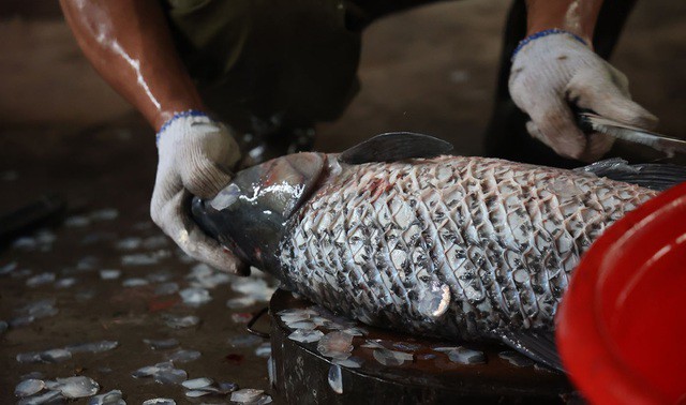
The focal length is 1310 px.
Looking through the camera, the white glove seen at column 189, row 177 is about one hundred forty centimetres away.
For the surface at column 413, row 286 versus the surface at column 125, row 294, the deeper object is the surface at column 125, row 294.
distance from the white glove seen at column 189, row 177 to the surface at column 413, row 286 is roughly thirty-one centimetres
The depth of the surface at column 521, row 223 is one hundred twenty centimetres.
From where the picture was taken, the surface at column 569, row 189 is about one hundred twenty-two centimetres away.
